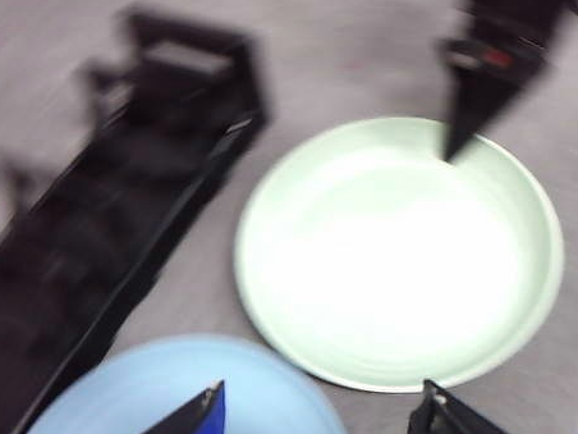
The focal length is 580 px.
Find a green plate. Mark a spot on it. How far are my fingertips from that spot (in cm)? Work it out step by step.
Where the fingertips would meet: at (322, 401), depth: about 13.3 cm
Green plate: at (394, 266), depth: about 38.8 cm
Forward = object depth - fingertip depth = 38.8 - 13.3 = 25.5 cm
Right of the fingertips: about 4.8 cm
Down from the fingertips: about -3.8 cm
Straight-line distance = sqrt(forward^2 + right^2 + down^2) = sqrt(25.5^2 + 4.8^2 + (-3.8)^2) = 26.2 cm
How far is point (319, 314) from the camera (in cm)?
37.7
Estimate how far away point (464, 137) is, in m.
0.402
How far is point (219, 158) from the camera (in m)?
0.434
